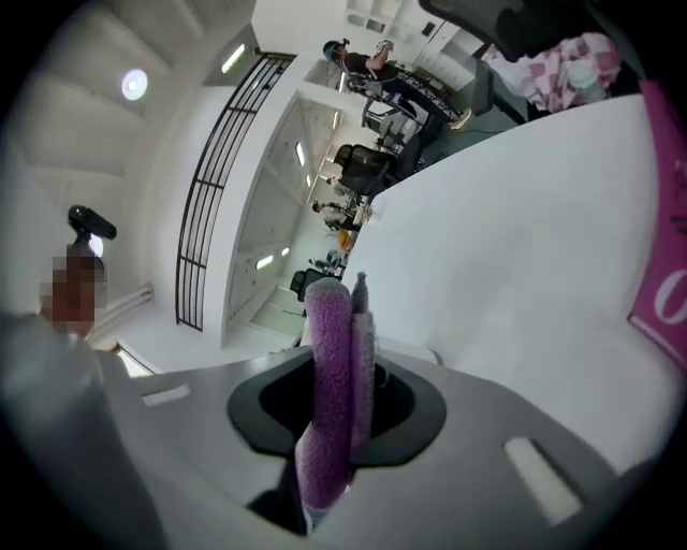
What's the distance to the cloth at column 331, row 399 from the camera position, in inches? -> 2.9
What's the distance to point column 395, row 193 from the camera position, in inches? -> 23.7
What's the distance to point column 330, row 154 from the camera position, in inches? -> 181.1
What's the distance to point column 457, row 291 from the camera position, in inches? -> 8.6
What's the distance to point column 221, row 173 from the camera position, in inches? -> 92.2
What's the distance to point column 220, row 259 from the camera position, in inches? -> 101.0
